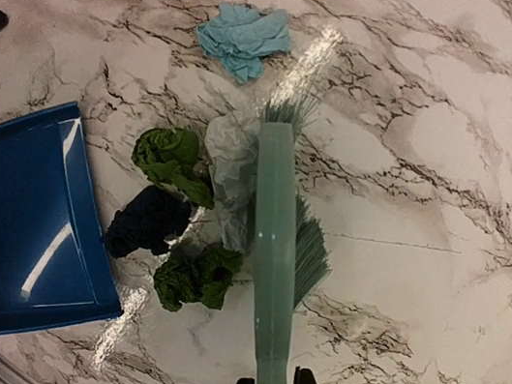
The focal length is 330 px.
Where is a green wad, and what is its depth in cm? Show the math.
Position in the image: (165, 153)
Endpoints: (169, 185), (194, 134)
Size in pixels = sqrt((194 - 169)^2 + (185 - 134)^2) = 57 px
Actual size: about 2.9 cm
Distance from the camera = focal length * actual size / size in pixels = 330 * 2.9 / 57 = 16.8 cm
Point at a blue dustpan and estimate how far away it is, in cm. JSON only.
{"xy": [33, 266], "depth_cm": 17.6}
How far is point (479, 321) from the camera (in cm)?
21.9
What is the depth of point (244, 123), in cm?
17.6
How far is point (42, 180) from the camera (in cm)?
16.9
